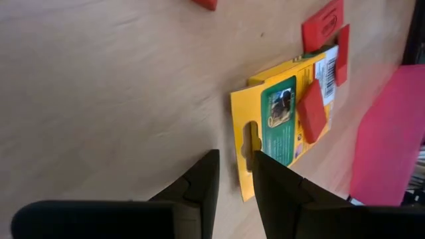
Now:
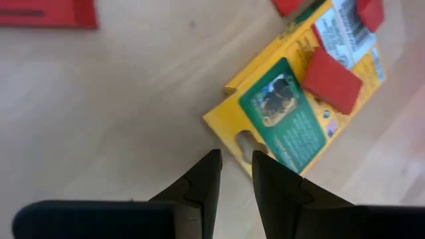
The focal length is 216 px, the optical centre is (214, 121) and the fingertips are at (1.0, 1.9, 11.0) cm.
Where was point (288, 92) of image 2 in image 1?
[288, 105]
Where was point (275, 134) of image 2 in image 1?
[270, 136]
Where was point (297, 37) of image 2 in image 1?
[305, 66]
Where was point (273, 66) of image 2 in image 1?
[288, 78]
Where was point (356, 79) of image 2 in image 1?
[324, 116]
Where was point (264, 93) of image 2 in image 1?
[277, 97]
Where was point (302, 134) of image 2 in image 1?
[283, 145]
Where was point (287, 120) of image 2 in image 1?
[280, 128]
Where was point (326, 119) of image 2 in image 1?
[298, 141]
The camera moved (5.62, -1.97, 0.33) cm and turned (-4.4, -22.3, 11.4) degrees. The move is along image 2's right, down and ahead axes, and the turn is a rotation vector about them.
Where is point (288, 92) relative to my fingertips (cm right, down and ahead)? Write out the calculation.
Same point in image 1: (288, 105)
Lens distortion: small
With the camera's turn undone = (288, 105) rotated by (4.4, 22.3, -11.4) degrees = (396, 54)
Shift in x = 396 − 288 = 108 px
Pixels from centre = 396 − 214 = 182 px
Depth = (focal length × move right − pixels from centre × move ahead) / shift = (216 × 5.62 − 182 × 0.33) / 108 = (1213.92 − 60.06) / 108 = 1153.86 / 108 = 10.7 cm
Right of the camera = (x − centre x) × depth / focal length = (288 − 214) × 10.7 / 216 = 3.7 cm
Down from the camera = (y − centre y) × depth / focal length = (92 − 121) × 10.7 / 216 = -1.4 cm
Offset = (right, down, depth) − fingertips = (3.7, -1.4, 10.7) − (1.0, 1.9, 11.0) = (2.7, -3.3, -0.3) cm
Between the fingers? no
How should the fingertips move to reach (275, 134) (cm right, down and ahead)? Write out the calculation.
Same point in image 1: (270, 136)
Lens distortion: small
With the camera's turn undone = (270, 136) rotated by (4.4, 22.3, -11.4) degrees = (376, 97)
Shift in x = 376 − 275 = 101 px
Pixels from centre = 376 − 214 = 162 px
Depth = (focal length × move right − pixels from centre × move ahead) / shift = (216 × 5.62 − 162 × 0.33) / 101 = (1213.92 − 53.46) / 101 = 1160.46 / 101 = 11.5 cm
Right of the camera = (x − centre x) × depth / focal length = (275 − 214) × 11.5 / 216 = 3.2 cm
Down from the camera = (y − centre y) × depth / focal length = (134 − 121) × 11.5 / 216 = 0.7 cm
Offset = (right, down, depth) − fingertips = (3.2, 0.7, 11.5) − (1.0, 1.9, 11.0) = (2.2, -1.2, 0.5) cm
Between the fingers? maybe
